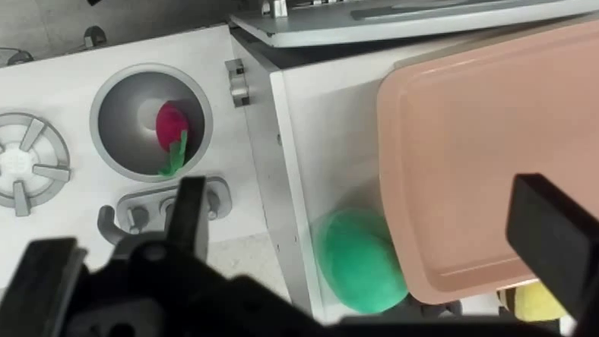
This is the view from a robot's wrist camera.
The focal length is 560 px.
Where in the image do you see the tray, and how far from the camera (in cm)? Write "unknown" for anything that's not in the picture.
x=557, y=126, 34.0 centimetres
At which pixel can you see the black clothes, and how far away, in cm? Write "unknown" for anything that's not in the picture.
unknown
